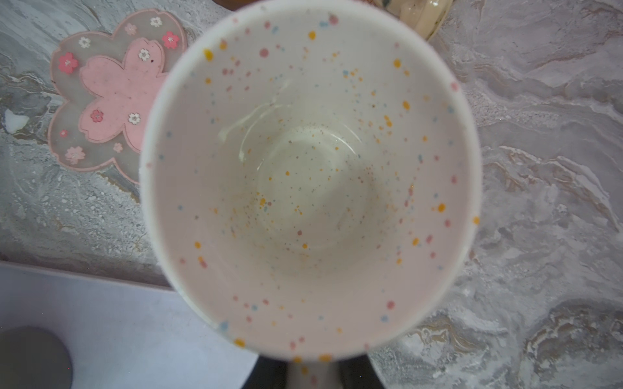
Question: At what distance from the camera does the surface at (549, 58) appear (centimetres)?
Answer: 22.2 cm

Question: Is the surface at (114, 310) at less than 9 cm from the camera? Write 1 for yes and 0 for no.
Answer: 0

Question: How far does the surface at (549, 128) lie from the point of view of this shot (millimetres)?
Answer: 214 mm

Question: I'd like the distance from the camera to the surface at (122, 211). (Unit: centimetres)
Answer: 18.8 cm

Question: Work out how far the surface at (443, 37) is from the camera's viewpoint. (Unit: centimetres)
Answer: 21.9 cm

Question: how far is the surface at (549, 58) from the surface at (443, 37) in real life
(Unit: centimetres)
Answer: 11.1 cm

